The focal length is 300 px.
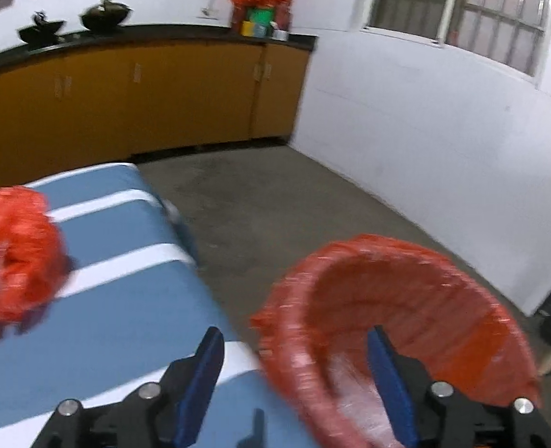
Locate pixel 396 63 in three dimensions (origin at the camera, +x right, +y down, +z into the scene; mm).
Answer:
(621, -884, 1326)

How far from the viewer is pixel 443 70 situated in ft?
3.691

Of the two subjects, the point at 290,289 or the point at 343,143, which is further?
the point at 343,143

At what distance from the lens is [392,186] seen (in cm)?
153.2

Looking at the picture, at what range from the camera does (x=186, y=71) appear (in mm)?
1429

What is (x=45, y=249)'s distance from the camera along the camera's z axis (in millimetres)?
194

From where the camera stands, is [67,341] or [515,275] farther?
[515,275]

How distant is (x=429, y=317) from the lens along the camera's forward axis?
0.342 metres

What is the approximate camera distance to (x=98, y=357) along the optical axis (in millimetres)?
163

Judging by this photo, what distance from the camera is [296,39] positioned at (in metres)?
1.832

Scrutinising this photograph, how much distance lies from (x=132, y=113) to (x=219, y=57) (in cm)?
56.8

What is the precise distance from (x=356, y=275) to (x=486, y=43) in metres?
1.605

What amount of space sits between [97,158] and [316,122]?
1.373 meters

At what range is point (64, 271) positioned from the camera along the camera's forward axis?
21.8 cm

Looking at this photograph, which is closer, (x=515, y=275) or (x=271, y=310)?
(x=271, y=310)

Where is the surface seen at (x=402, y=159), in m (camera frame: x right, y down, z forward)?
(0.663, -0.355, 1.441)

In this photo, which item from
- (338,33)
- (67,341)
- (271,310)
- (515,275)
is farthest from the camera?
(338,33)

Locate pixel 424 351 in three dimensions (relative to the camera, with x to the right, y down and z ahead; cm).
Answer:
(21.2, 17.7, 35.3)

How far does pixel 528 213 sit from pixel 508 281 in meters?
0.339

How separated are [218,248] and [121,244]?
2.664 ft

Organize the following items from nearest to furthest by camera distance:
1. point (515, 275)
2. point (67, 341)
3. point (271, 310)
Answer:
point (67, 341), point (271, 310), point (515, 275)

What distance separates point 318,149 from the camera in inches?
76.42

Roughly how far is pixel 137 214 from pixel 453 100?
1405 mm
